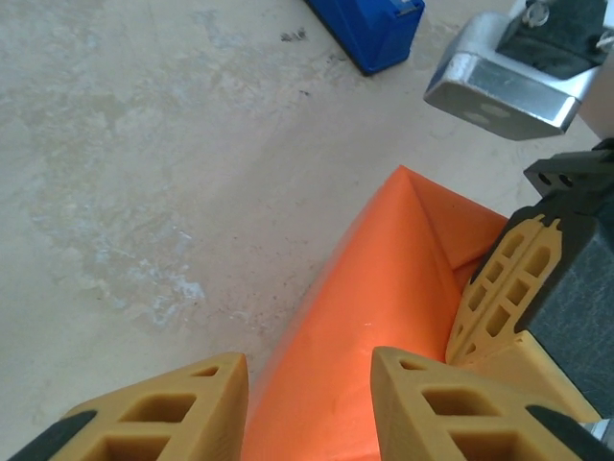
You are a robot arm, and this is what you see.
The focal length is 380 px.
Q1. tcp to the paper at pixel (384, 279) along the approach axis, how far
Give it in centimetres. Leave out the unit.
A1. 5.9

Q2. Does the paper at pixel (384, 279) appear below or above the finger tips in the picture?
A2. above

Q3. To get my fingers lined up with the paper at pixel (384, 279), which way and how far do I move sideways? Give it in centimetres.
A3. right by 3.2

